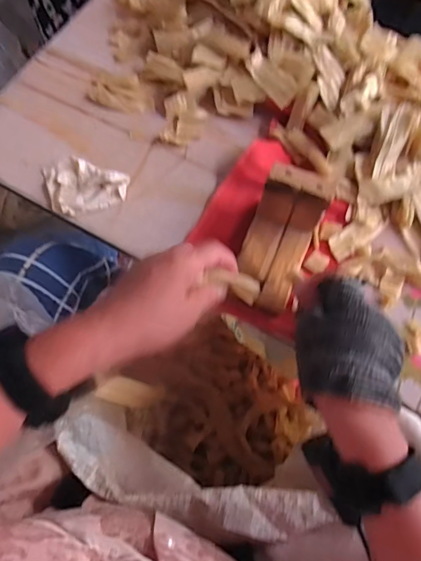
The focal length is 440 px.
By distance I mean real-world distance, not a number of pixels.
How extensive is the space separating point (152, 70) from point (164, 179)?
0.448 feet

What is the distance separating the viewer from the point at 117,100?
49.7cm

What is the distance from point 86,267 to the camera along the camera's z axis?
19.81 inches

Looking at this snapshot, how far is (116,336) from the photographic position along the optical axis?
308 millimetres

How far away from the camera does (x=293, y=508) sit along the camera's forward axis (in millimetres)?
425

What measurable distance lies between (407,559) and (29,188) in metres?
0.455

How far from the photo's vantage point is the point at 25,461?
42.2 centimetres

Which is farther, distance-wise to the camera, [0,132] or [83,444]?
[0,132]

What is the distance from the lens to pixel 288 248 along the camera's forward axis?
42.8 centimetres

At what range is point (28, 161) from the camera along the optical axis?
47.0cm

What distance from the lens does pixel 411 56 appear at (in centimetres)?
49.5

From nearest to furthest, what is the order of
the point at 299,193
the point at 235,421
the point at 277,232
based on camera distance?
the point at 299,193 < the point at 277,232 < the point at 235,421

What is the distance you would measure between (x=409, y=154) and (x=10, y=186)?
418 mm

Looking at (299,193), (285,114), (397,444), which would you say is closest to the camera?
(397,444)

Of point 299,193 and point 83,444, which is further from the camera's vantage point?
point 83,444

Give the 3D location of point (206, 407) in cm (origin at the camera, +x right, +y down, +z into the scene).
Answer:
(-0.5, 17.9, 62.8)

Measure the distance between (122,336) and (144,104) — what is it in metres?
0.304

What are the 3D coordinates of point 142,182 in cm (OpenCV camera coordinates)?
(-7.2, -10.3, 46.9)

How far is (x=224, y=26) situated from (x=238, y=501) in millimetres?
514

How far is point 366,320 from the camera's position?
33.5 centimetres

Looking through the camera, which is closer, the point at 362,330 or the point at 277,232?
the point at 362,330

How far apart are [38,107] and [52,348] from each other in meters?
0.335

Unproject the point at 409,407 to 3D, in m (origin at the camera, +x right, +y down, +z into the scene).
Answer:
(0.181, 0.116, 0.404)
